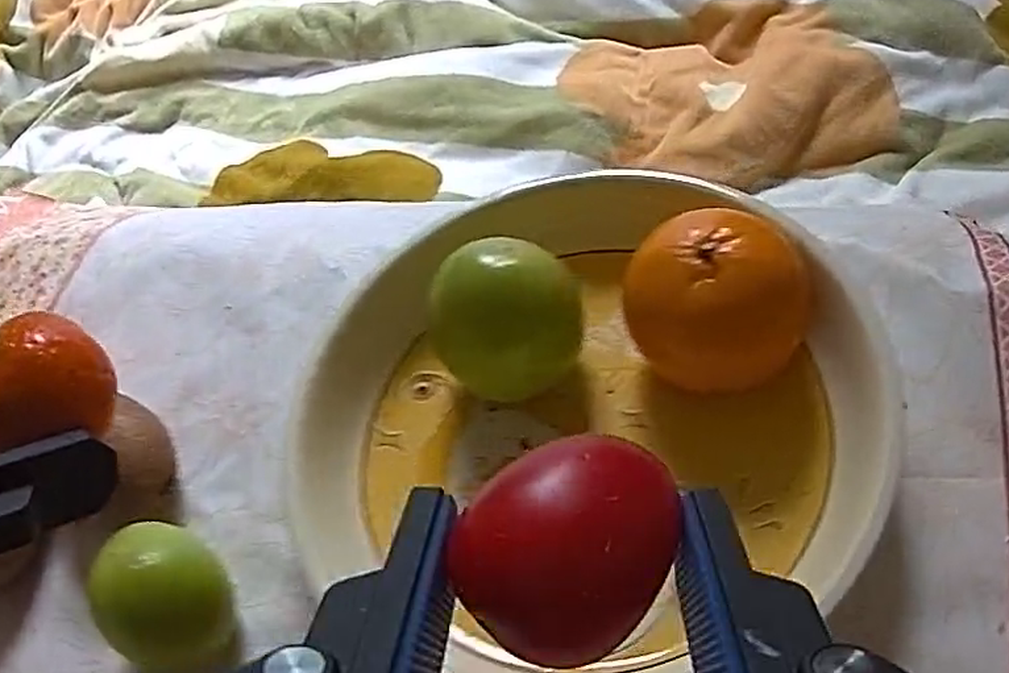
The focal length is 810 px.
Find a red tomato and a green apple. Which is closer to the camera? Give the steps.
Red tomato: pixel (563, 552), depth: about 10.1 cm
Green apple: pixel (505, 303), depth: about 25.2 cm
Depths: 10.1 < 25.2
Closer to the camera: red tomato
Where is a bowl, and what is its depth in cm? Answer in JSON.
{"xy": [805, 452], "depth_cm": 24.7}
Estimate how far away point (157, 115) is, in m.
0.807
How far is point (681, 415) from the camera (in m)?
0.265
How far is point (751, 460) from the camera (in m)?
0.250
